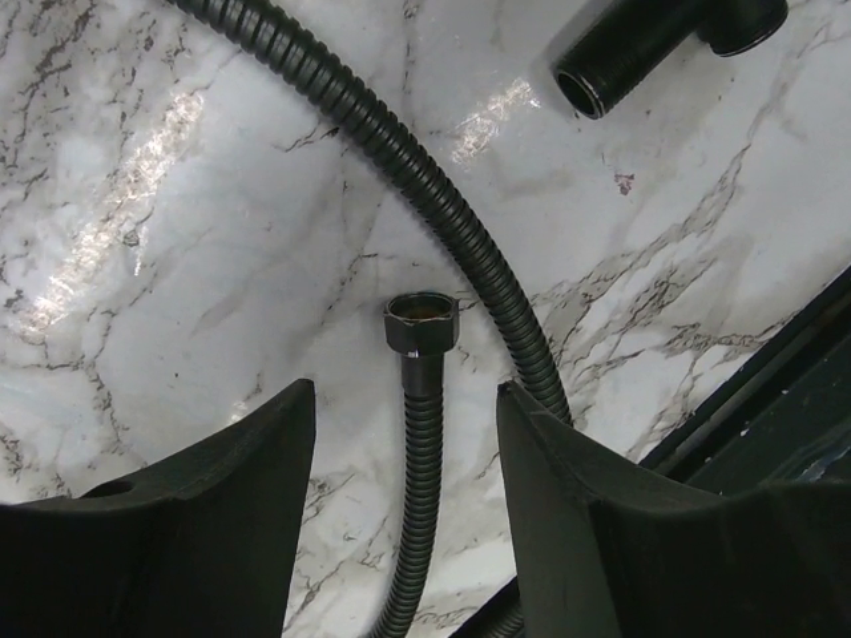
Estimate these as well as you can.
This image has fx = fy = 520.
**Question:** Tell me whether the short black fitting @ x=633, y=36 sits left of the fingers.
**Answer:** No

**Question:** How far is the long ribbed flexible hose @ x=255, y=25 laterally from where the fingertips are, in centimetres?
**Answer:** Roughly 3.5 cm to the left.

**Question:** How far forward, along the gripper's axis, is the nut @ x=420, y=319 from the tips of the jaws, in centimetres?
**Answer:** The nut @ x=420, y=319 is 1.9 cm ahead.

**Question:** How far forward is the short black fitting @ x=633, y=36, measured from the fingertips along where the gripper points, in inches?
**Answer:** Looks like 2.7 in.

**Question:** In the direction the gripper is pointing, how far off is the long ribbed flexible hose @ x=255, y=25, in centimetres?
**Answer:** Approximately 5.4 cm.

